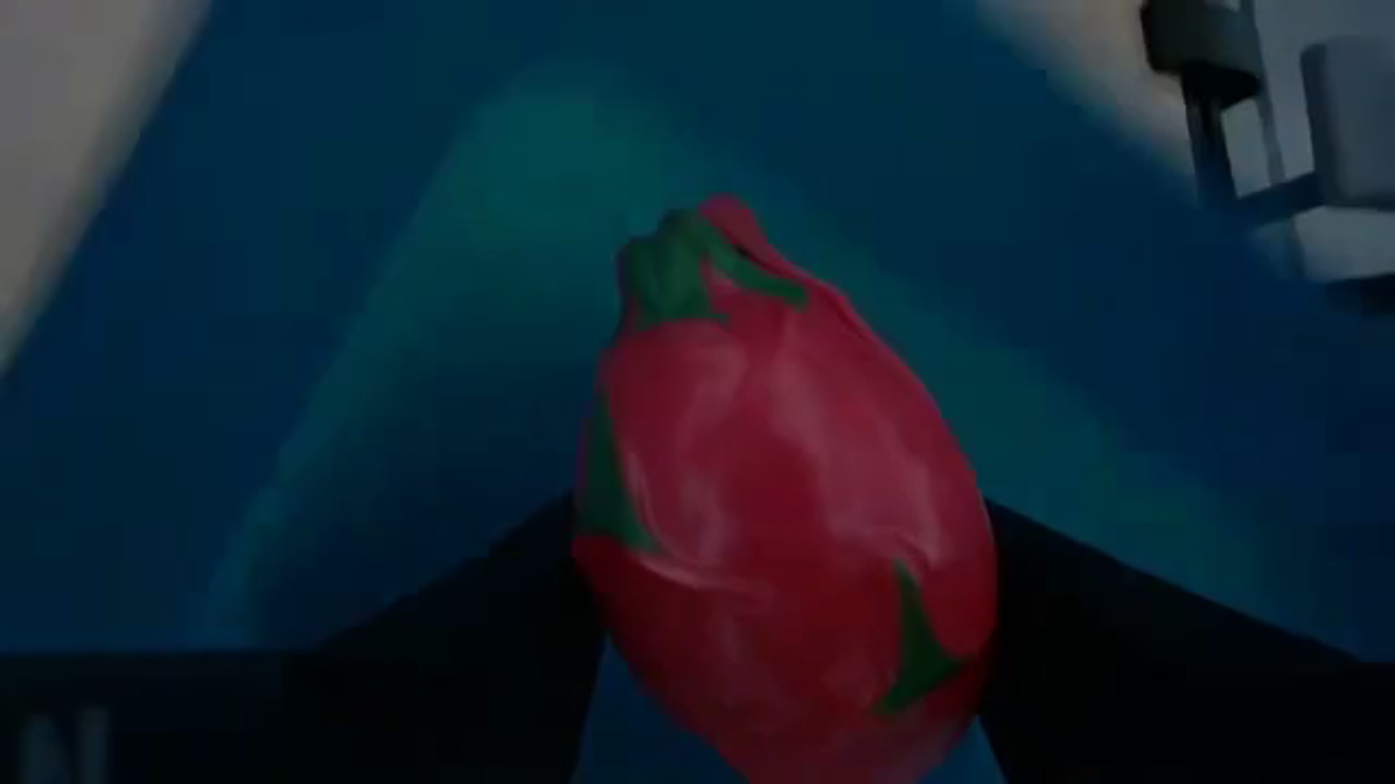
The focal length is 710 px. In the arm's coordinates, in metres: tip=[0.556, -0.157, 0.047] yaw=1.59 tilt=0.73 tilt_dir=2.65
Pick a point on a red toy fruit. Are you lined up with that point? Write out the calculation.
Red toy fruit: pixel (774, 569)
Spot straight below the gripper: (767, 521)
Error right in the image ≈ -0.017 m
Error up in the image ≈ -0.009 m
Image right, in the arm's axes = (cos(yaw), sin(yaw)) = (cos(1.59), sin(1.59)) = (-0.019, 1.000)
Image up, in the arm's axes = (-sin(yaw), cos(yaw)) = (-1.000, -0.019)
Move = error right × image right + error up × image up = -0.017 × (-0.019, 1.000) + (-0.009) × (-1.000, -0.019) = (0.009, -0.017) m
Goal = tip + move = (0.556, -0.157) + (0.009, -0.017) = (0.565, -0.174) m
Distance to move = √(0.009² + (-0.017)²) = 0.019 m
Lined up (within 0.02 m)? 0.019 < 0.02, so yes
